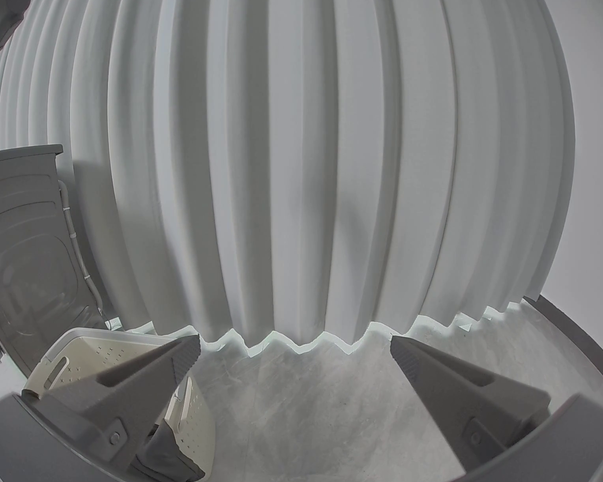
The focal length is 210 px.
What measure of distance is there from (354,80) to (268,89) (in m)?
0.25

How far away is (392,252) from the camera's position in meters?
0.71

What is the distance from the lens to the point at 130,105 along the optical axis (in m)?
0.45

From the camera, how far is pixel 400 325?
77.6cm

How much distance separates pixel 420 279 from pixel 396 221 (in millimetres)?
234

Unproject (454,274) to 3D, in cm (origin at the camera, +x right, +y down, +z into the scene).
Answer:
(62.1, 13.8, 72.0)

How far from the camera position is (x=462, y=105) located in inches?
20.24

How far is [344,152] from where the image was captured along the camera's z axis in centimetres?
57.3

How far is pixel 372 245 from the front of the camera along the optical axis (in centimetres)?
61.2

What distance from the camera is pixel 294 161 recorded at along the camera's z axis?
54.2 cm

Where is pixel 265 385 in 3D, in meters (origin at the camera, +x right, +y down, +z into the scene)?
(-0.118, 0.497, 0.609)

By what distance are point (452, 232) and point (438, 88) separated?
0.51 m

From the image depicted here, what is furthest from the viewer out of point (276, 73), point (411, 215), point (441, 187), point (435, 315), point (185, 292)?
point (435, 315)

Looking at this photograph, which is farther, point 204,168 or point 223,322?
point 223,322

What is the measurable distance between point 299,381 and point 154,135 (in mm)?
981

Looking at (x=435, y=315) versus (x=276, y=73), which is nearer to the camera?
(x=276, y=73)

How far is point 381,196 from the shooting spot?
56.3cm
